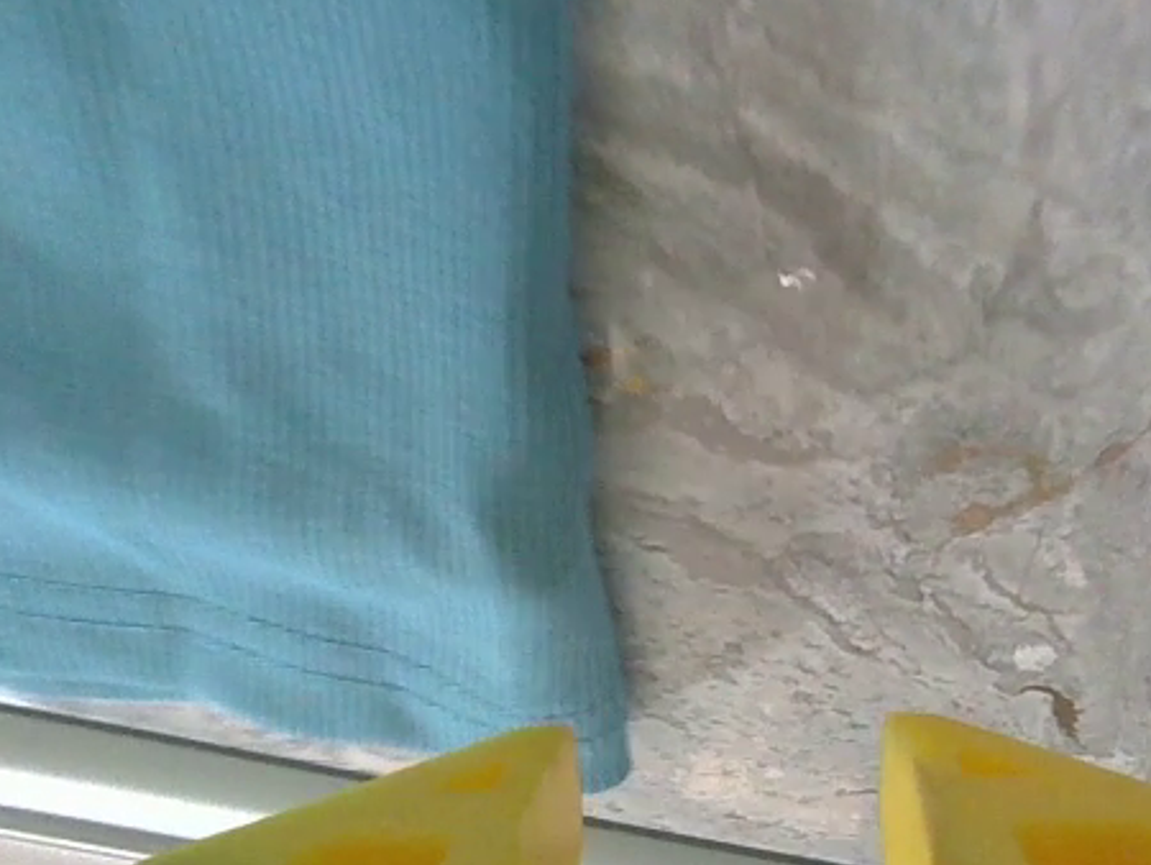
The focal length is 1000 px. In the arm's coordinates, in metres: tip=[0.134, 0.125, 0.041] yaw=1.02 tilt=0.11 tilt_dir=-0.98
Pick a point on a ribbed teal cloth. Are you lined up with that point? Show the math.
Ribbed teal cloth: at (246, 428)
Where the gripper would land: (739, 535)
Error right in the image ≈ -0.056 m
Error up in the image ≈ 0.017 m
Image right, in the arm's axes = (cos(yaw), sin(yaw)) = (cos(1.02), sin(1.02)) = (0.523, 0.852)
Image up, in the arm's axes = (-sin(yaw), cos(yaw)) = (-0.852, 0.523)
Move = error right × image right + error up × image up = -0.056 × (0.523, 0.852) + 0.017 × (-0.852, 0.523) = (-0.044, -0.039) m
Goal = tip + move = (0.134, 0.125) + (-0.044, -0.039) = (0.090, 0.086) m
Length of the move = √((-0.044)² + (-0.039)²) = 0.059 m
Lined up (within 0.02 m)? 0.059 ≥ 0.02, so no
